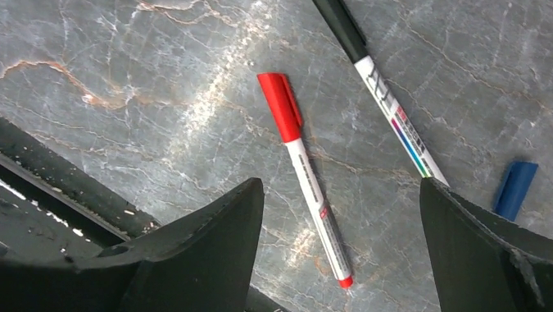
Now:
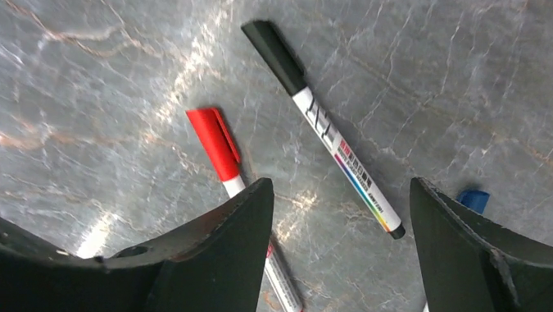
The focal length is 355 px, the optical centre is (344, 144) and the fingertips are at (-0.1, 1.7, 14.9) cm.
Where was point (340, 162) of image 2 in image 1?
[396, 127]
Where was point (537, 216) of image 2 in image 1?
out of view
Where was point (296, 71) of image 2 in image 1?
[359, 40]
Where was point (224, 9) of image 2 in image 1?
out of view
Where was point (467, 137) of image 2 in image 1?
[516, 109]
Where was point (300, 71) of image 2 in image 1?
[362, 41]
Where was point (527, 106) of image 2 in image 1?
out of view
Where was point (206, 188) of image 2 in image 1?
[267, 151]
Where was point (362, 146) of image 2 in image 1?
[416, 115]
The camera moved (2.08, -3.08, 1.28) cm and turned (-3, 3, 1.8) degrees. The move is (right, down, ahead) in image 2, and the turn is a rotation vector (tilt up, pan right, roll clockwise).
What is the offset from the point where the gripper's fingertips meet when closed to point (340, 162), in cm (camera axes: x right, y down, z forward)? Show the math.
Same point in image 1: (396, 127)
Lens distortion: small
With the camera's turn undone = (396, 127) rotated by (3, -3, -1.8) degrees = (376, 107)
Shift in y = 107 - 162 = -55 px
Pixels from centre = 107 - 144 = -37 px
Depth = (focal length * move down - pixels from centre * move ahead) / shift = (355 * (-3.08) - (-37) * 1.28) / (-55) = (-1093.4 - (-47.36)) / (-55) = -1046.04 / (-55) = 19.0 cm
Right of the camera = (x - centre x) * depth / focal length = (340 - 344) * 19.0 / 355 = -0.2 cm
Down from the camera = (y - centre y) * depth / focal length = (162 - 144) * 19.0 / 355 = 1.0 cm
Offset = (right, down, depth) - fingertips = (-0.2, 1.0, 19.0) - (-0.1, 1.7, 14.9) = (-0.1, -0.7, 4.1) cm
Between the fingers? no
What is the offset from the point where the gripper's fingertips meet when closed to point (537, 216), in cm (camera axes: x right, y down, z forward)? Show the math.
Same point in image 1: out of view, so can't triangulate
Estimated depth ~ 21.2 cm
Right of the camera = (x - centre x) * depth / focal length = (537 - 344) * 21.2 / 355 = 11.5 cm
Down from the camera = (y - centre y) * depth / focal length = (216 - 144) * 21.2 / 355 = 4.3 cm
Offset = (right, down, depth) - fingertips = (11.5, 4.3, 21.2) - (-0.1, 1.7, 14.9) = (11.6, 2.6, 6.3) cm
Between the fingers? no
